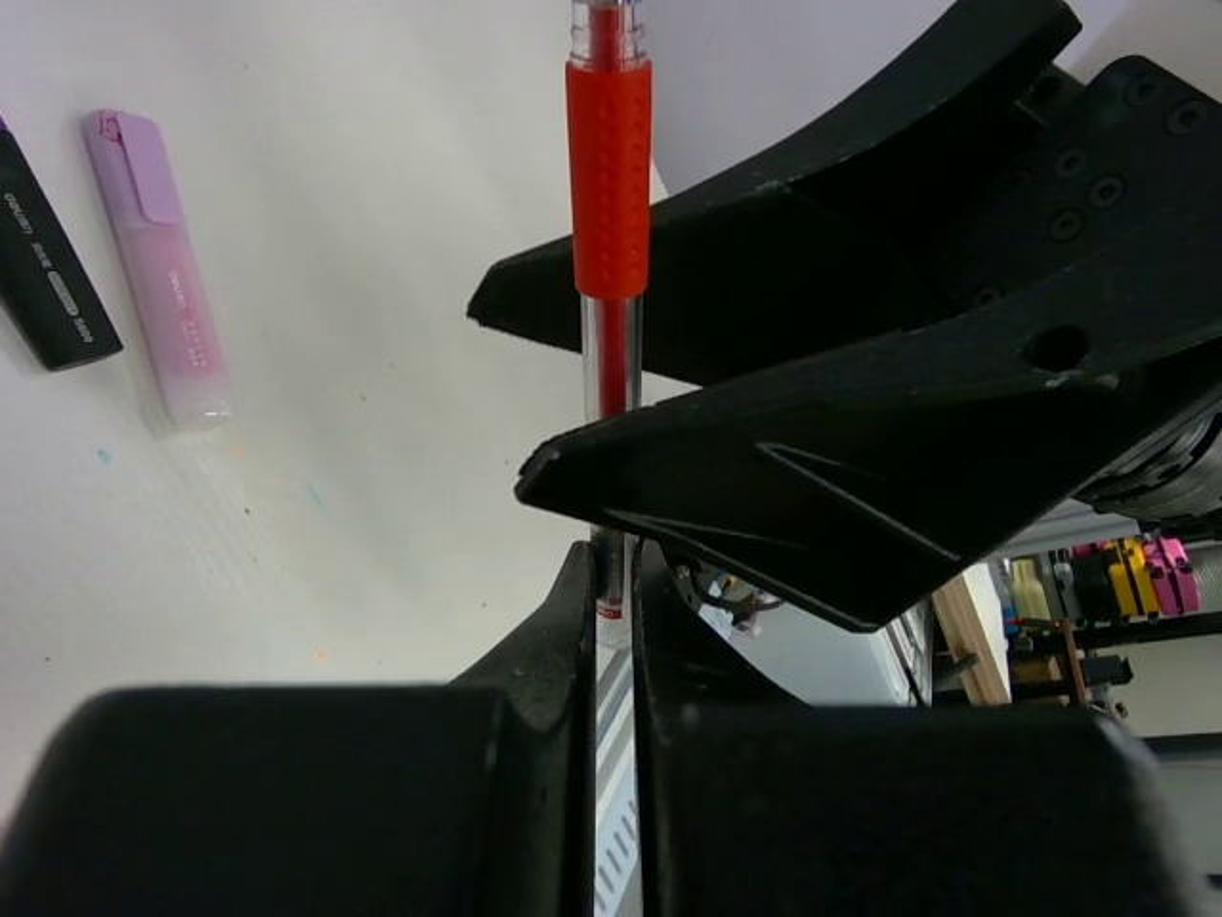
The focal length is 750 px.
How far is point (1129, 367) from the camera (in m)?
0.102
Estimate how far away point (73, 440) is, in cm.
23.6
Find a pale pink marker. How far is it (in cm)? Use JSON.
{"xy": [155, 270], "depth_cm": 26.2}
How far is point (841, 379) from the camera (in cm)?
11.1
